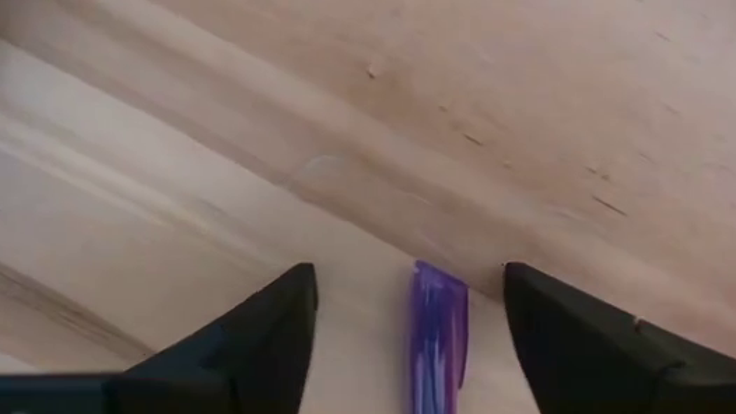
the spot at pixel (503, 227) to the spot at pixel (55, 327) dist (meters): 0.11
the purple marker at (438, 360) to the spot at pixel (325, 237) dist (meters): 0.04
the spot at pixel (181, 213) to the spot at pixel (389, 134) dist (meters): 0.05
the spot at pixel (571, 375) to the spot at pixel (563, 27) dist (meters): 0.08
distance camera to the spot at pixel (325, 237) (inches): 4
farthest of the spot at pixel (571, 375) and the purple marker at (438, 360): purple marker at (438, 360)
